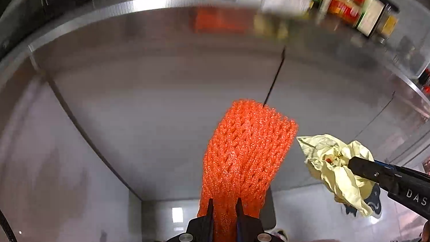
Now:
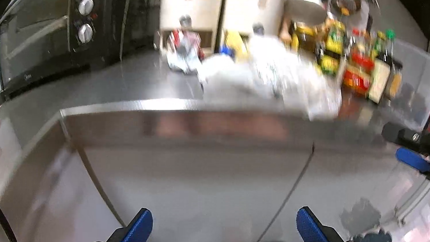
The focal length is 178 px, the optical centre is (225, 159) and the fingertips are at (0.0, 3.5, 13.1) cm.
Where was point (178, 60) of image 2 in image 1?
out of view
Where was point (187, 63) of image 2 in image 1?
out of view
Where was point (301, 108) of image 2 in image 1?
[255, 2]
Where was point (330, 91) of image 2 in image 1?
out of view
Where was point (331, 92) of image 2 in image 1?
out of view
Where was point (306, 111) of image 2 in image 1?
[262, 5]
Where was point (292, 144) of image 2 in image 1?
[259, 45]
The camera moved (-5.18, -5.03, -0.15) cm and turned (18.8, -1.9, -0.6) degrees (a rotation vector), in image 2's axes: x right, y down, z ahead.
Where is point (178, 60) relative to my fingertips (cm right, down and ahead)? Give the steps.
In image 1: out of view, so can't triangulate
Depth by eye: about 24.6 cm
Right of the camera: about -7.4 cm
Down from the camera: about -15.9 cm
Offset = (right, down, depth) - fingertips = (-7.4, -15.9, 24.6) - (0.0, 3.5, 13.1) = (-7.4, -19.4, 11.5) cm
Would closing now pinch that exact spot? no
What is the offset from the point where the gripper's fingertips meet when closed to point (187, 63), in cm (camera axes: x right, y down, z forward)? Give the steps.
In image 1: out of view, so can't triangulate
Depth by eye: about 24.2 cm
Right of the camera: about -5.9 cm
Down from the camera: about -14.7 cm
Offset = (right, down, depth) - fingertips = (-5.9, -14.7, 24.2) - (0.0, 3.5, 13.1) = (-5.9, -18.2, 11.1) cm
Would closing now pinch that exact spot? no
